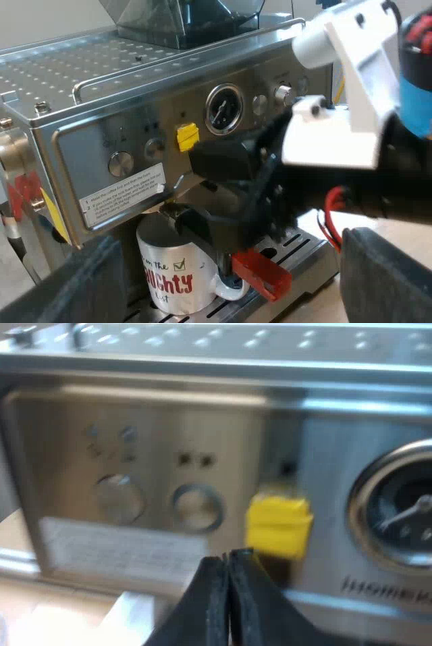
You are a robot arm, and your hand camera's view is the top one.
> From where this photo was taken, how far away is the mug located at column 172, row 283? No need to be exact. Reply in plain English.
Estimated at 17 inches.
> Which one is less deep in the scene, the espresso machine located at column 101, row 88 or the point at column 366, row 273? Reply in plain English.
That would be the point at column 366, row 273.
> In three-dimensional space, how far apart are the espresso machine located at column 101, row 88 and the mug located at column 172, row 283? No need to be exact. Reply in plain English.
9 inches or so.
> Depth estimate for the point at column 304, row 176, please. No need to be exact. Reply in plain English.
It's about 11 inches away.
> Does the point at column 323, row 112 sit beyond the 20 inches mark from the camera? (Y/N)
N
> Estimate the distance from the camera to the point at column 158, row 135. No need to be exact. Reply in plain English.
I'd say 12 inches.
> does the camera sit more than 7 inches from the point at column 193, row 112
(Y/N)
Y
